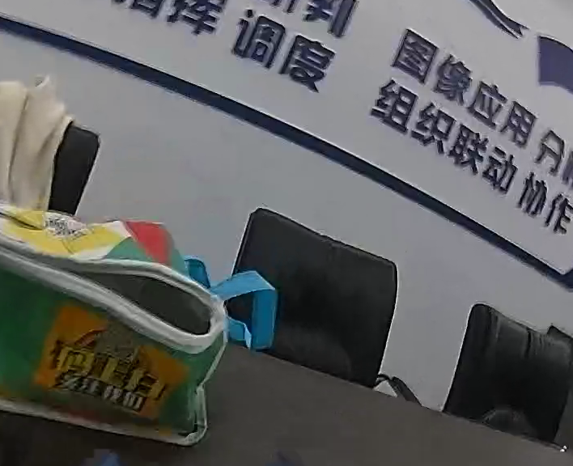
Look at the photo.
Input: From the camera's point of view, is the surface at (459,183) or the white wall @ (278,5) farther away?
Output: the surface at (459,183)
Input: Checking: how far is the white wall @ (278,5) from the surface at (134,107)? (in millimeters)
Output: 745 mm
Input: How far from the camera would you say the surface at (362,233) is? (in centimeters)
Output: 277.5 cm
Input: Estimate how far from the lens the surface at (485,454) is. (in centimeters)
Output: 95.0 cm
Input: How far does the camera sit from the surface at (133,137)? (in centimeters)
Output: 235.7 cm
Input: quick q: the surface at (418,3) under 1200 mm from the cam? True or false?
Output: false
